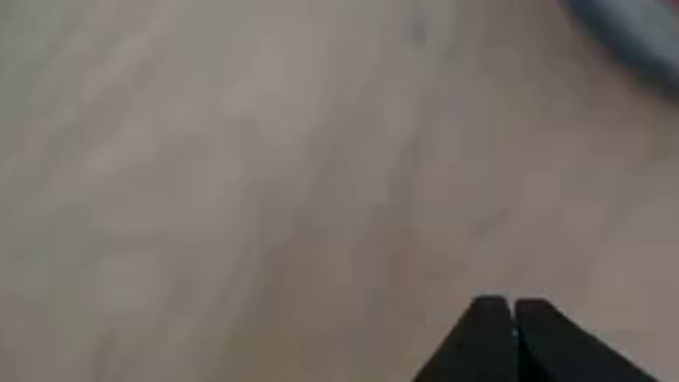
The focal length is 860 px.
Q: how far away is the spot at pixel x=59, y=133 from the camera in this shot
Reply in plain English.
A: 13.2 centimeters, roughly.
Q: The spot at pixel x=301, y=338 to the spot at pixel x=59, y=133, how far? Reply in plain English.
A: 4.8 centimeters
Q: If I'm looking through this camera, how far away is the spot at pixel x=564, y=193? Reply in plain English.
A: The spot at pixel x=564, y=193 sits about 13.6 centimeters away.
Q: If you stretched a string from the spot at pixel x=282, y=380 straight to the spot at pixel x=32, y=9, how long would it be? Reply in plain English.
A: Approximately 6.8 centimeters.
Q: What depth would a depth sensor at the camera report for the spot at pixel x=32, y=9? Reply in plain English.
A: It's roughly 13.4 centimeters from the lens.
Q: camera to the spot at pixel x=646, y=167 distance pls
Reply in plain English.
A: The spot at pixel x=646, y=167 sits about 13.8 centimeters away.
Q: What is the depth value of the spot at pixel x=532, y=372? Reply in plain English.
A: The camera is 8.5 centimeters from the spot at pixel x=532, y=372.
